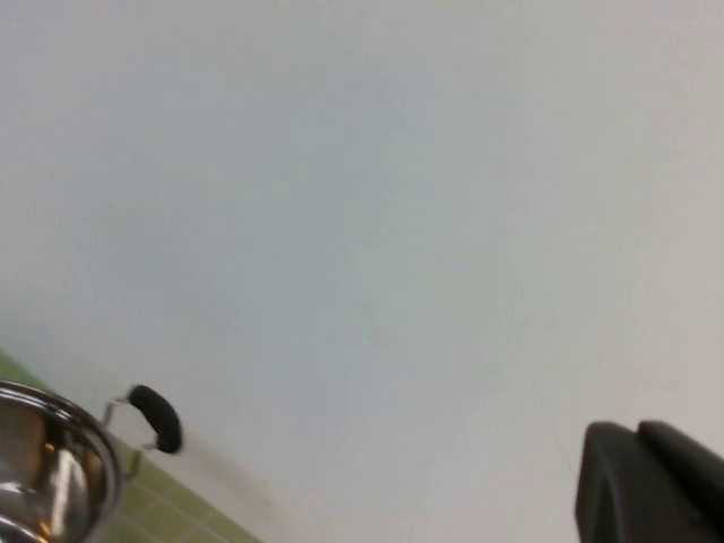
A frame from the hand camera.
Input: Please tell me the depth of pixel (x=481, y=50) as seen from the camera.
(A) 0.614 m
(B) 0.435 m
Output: (B)
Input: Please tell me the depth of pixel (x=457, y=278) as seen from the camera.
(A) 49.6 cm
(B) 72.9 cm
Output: (A)
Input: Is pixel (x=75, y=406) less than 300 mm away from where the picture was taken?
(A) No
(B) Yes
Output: (A)
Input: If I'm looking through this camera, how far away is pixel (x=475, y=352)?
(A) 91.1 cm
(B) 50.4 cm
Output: (B)
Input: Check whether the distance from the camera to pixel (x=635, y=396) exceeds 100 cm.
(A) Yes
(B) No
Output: (B)
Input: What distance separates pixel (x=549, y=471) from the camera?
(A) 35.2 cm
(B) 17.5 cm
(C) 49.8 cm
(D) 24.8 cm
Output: (C)
